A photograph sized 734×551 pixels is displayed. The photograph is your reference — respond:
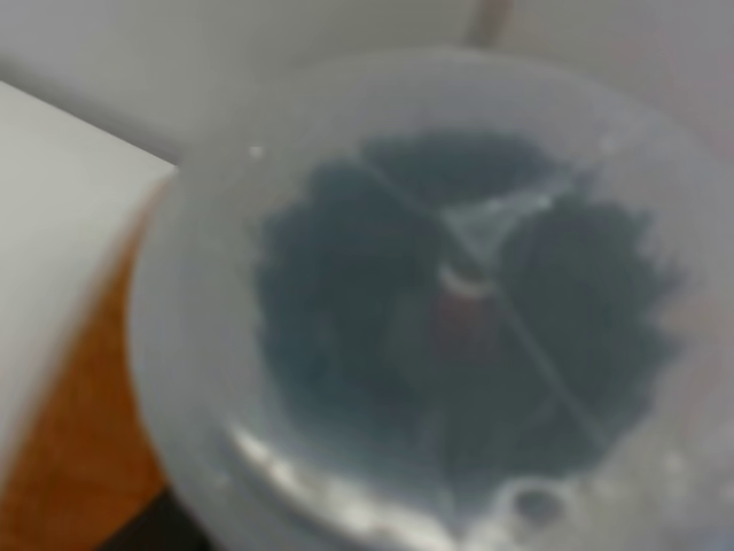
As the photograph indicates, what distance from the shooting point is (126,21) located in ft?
1.588

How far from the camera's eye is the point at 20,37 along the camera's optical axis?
51.2 centimetres

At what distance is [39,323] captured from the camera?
1.317ft

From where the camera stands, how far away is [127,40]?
1.612 feet

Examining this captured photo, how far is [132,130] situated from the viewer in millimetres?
529

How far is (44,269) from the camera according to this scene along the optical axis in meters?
0.423

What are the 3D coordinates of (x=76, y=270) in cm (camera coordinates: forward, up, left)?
(42.6, 0.6, 17.6)

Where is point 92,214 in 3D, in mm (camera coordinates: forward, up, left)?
(452, 43, 176)

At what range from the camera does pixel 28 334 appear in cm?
39.6

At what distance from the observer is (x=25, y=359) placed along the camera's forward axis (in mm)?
386

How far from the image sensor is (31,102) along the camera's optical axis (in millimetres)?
497

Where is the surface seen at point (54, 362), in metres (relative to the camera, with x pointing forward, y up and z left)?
(0.385, -0.045, 0.171)
